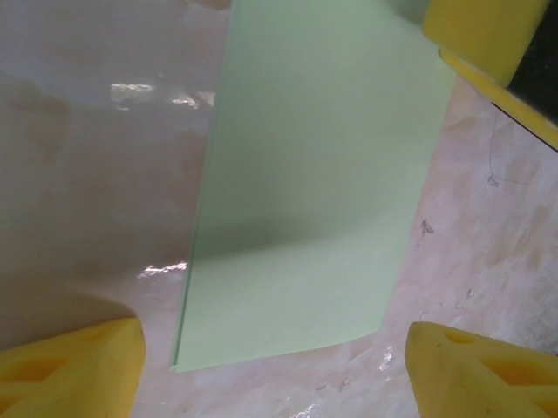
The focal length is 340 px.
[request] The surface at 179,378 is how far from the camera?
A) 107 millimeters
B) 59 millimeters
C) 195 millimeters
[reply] A
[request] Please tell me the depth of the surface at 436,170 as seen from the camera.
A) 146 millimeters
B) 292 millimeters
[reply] A
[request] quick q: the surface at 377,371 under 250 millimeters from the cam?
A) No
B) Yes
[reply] B
